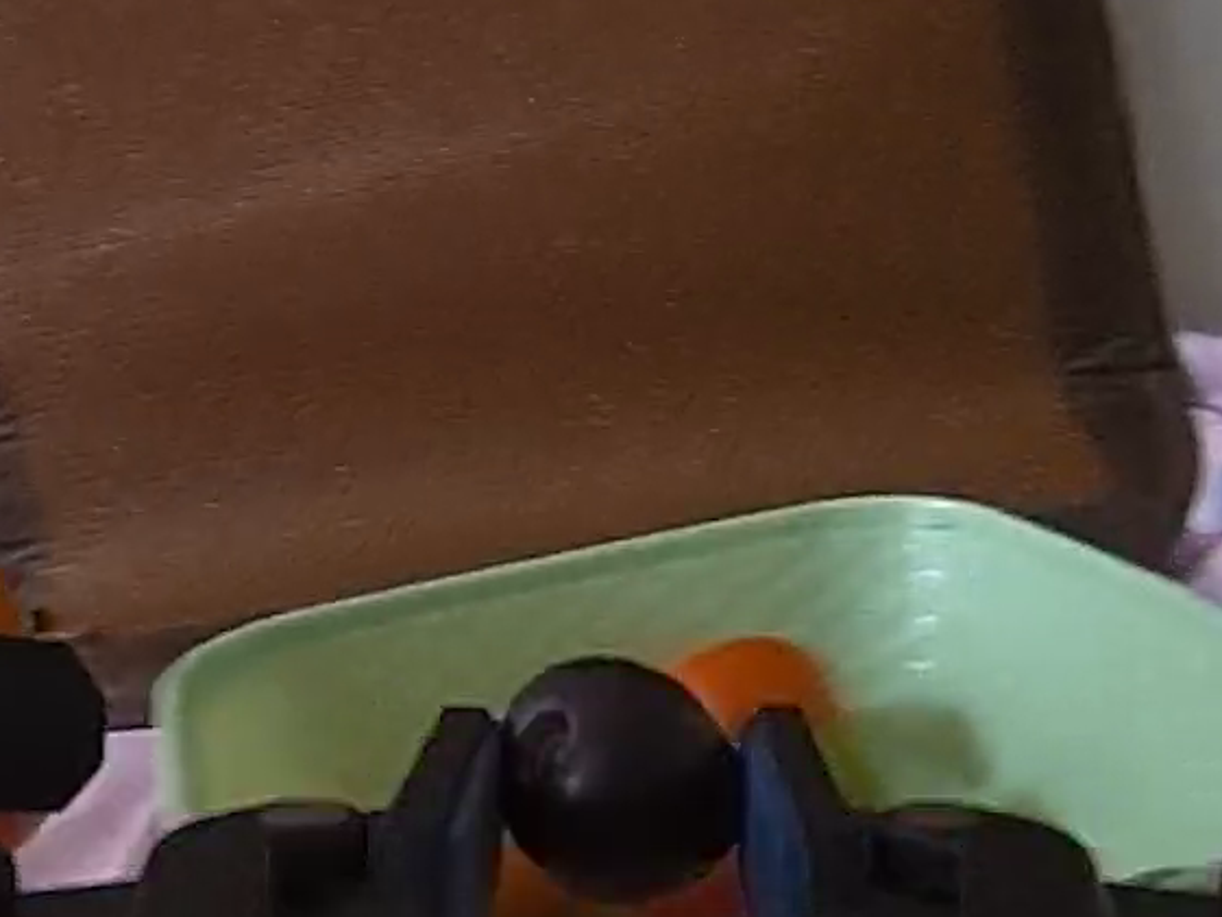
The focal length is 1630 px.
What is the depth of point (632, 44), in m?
0.45
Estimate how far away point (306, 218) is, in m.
0.47
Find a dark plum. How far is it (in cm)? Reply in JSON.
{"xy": [615, 780], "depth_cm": 13.3}
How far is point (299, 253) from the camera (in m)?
0.47
